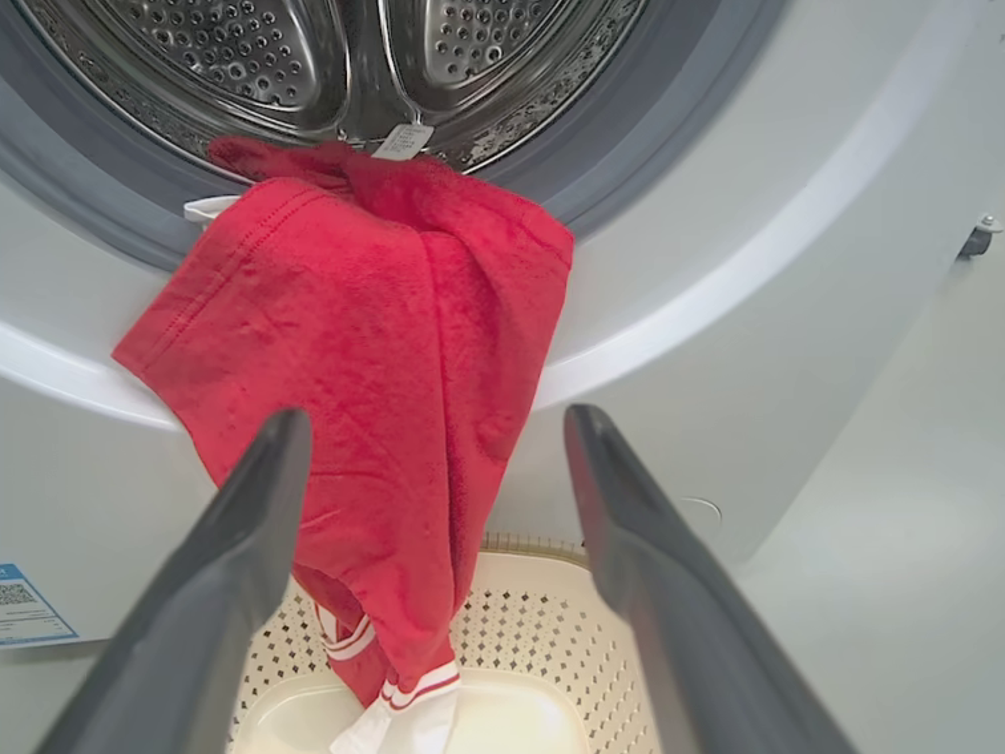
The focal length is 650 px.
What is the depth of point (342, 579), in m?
0.25
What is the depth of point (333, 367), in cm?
23.4
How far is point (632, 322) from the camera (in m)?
0.29
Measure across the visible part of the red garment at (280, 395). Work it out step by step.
Physical size ≈ 16.5 cm
Opposite edges: (118, 345), (505, 466)
Size in the image = √((505 − 118)² + (466 − 345)²) = 405 px
